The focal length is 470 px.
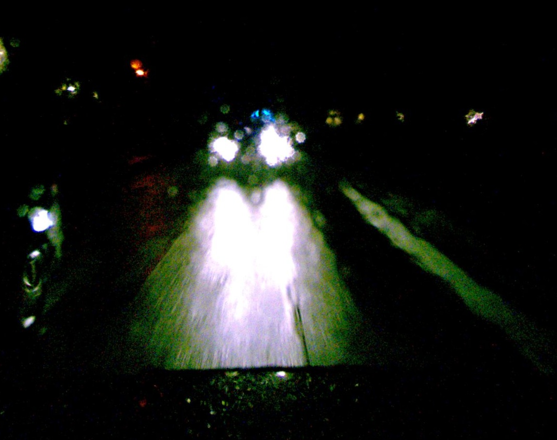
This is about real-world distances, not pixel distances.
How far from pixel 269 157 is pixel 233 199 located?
15.1ft

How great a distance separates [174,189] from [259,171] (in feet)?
9.17

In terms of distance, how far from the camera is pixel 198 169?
17.4 m

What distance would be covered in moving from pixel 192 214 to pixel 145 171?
8808 mm

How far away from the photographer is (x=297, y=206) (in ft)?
31.0

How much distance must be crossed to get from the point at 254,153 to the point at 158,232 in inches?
299

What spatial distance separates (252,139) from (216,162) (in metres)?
6.56

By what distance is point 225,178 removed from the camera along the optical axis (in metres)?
14.5

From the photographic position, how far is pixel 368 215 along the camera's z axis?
26.0 ft

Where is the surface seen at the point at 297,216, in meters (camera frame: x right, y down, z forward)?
(0.33, -0.06, 8.48)

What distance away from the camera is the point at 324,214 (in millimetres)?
8706

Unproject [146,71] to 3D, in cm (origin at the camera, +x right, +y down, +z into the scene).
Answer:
(-803, -887, 2729)

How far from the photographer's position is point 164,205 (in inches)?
399

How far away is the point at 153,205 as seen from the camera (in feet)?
33.2

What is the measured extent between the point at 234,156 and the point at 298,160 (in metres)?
5.98

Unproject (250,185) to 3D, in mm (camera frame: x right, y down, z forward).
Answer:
(-766, -918, 12789)

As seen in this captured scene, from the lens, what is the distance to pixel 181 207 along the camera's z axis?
9695 millimetres

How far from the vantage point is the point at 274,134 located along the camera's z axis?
48.2 feet
